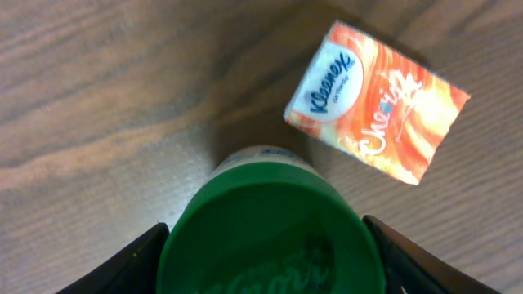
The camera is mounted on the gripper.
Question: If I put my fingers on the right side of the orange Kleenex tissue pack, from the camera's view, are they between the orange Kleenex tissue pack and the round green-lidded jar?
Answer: No.

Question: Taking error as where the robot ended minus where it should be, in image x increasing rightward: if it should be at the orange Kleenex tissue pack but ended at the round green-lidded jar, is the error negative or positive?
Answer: Negative.

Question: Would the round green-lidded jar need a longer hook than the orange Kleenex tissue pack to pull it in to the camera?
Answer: No.

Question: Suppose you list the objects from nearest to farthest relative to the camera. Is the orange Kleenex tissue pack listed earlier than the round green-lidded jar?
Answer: No.

